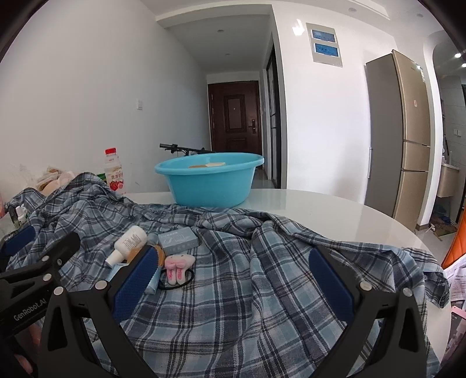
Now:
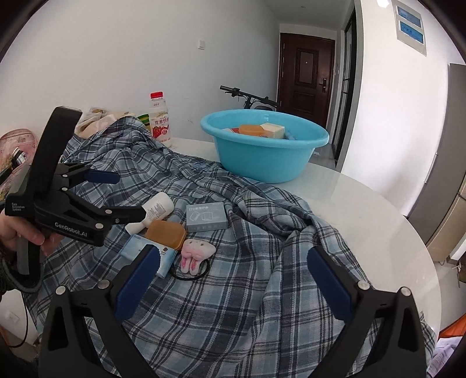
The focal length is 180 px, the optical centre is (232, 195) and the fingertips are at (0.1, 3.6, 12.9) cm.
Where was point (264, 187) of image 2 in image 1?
[220, 210]
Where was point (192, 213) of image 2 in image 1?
[165, 239]
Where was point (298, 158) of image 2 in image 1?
[243, 179]
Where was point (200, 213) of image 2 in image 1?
[172, 237]
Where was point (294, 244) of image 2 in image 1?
[259, 235]
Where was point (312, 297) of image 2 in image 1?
[293, 268]
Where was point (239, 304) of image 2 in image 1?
[232, 294]
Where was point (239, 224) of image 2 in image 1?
[209, 234]
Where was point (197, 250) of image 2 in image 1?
[179, 259]
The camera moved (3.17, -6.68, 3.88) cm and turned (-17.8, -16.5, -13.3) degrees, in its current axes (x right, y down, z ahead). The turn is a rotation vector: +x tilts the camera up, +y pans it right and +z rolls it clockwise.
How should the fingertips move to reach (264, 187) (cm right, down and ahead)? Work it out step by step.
In image 1: (220, 210)
Lens distortion: small
Corrected for the turn = (220, 210) rotated by (17.8, 16.5, 13.3) degrees = (276, 156)
Shift in y = 156 - 187 = -31 px
Pixels from centre = 156 - 195 = -39 px
Depth = (focal length * move down - pixels from centre * move ahead) / shift = (180 * (-6.68) - (-39) * 3.88) / (-31) = (-1202.4 - (-151.32)) / (-31) = -1051.08 / (-31) = 33.9 cm
Right of the camera = (x - centre x) * depth / focal length = (264 - 232) * 33.9 / 180 = 6.0 cm
Down from the camera = (y - centre y) * depth / focal length = (187 - 195) * 33.9 / 180 = -1.5 cm
From the fingertips = (right, down, depth) - fingertips = (6.0, -1.5, 33.9) - (0.1, 3.6, 12.9) = (5.9, -5.1, 21.0) cm
Between the fingers? no
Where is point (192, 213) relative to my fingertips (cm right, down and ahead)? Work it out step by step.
In image 1: (165, 239)
Lens distortion: small
Corrected for the turn = (165, 239) rotated by (17.8, 16.5, 13.3) degrees = (219, 172)
Shift in y = 172 - 213 = -41 px
Pixels from centre = 172 - 195 = -23 px
Depth = (focal length * move down - pixels from centre * move ahead) / shift = (180 * (-6.68) - (-23) * 3.88) / (-41) = (-1202.4 - (-89.24)) / (-41) = -1113.16 / (-41) = 27.2 cm
Right of the camera = (x - centre x) * depth / focal length = (192 - 232) * 27.2 / 180 = -6.0 cm
Down from the camera = (y - centre y) * depth / focal length = (213 - 195) * 27.2 / 180 = 2.7 cm
From the fingertips = (right, down, depth) - fingertips = (-6.0, 2.7, 27.2) - (0.1, 3.6, 12.9) = (-6.1, -0.9, 14.3) cm
Between the fingers? no
